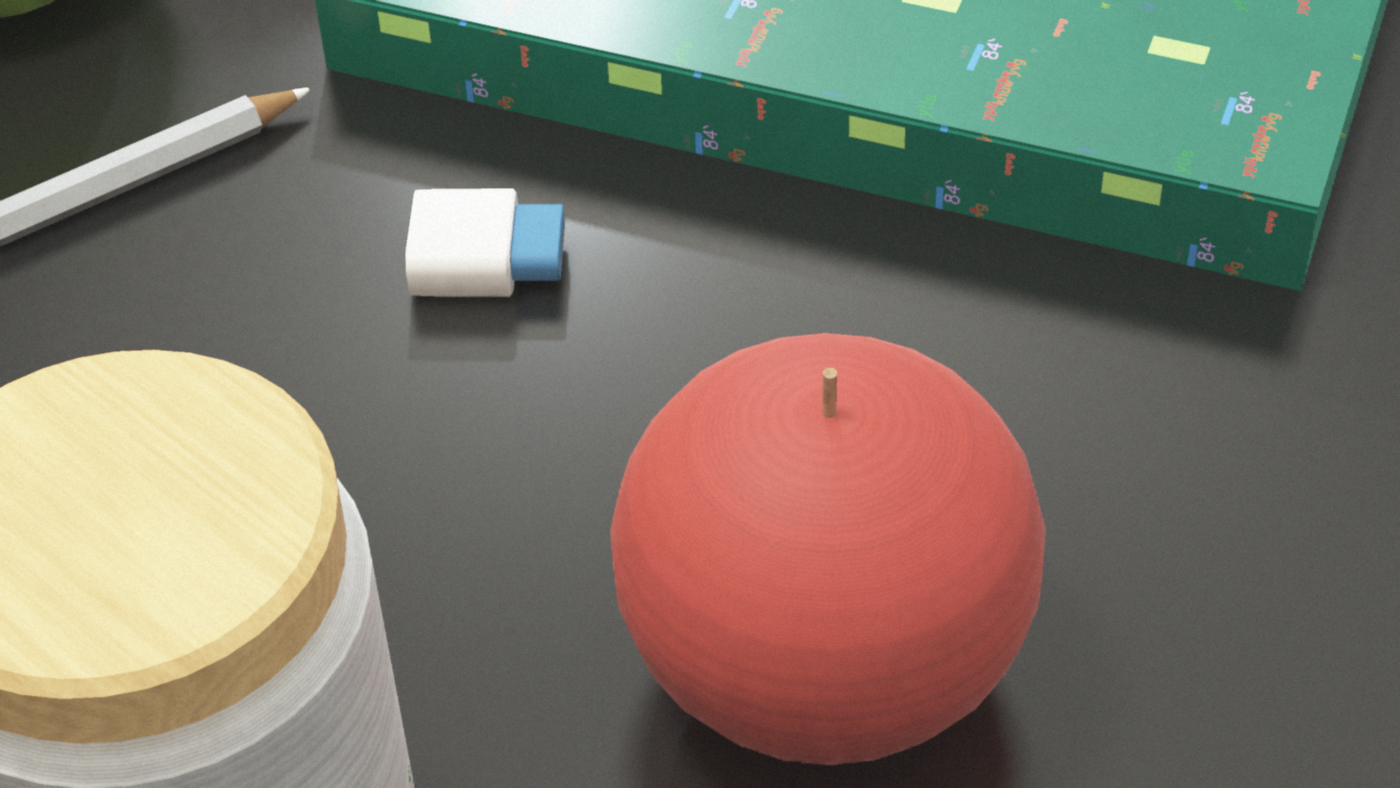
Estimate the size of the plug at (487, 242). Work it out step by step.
Real size ≈ 3.4 cm
Endpoints: (407, 242), (563, 242)
Size in pixels = 563 − 407 = 156 px
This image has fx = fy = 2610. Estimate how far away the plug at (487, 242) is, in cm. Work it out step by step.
Distance from the camera = focal length × real size / size in pixels = 2610 × 3.4 / 156 = 56.9 cm
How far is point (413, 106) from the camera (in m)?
0.626
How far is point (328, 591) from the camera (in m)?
0.391
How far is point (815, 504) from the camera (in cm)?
44.5
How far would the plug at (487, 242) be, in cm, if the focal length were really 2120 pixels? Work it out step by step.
Distance from the camera = focal length × real size / size in pixels = 2120 × 3.4 / 156 = 46.2 cm
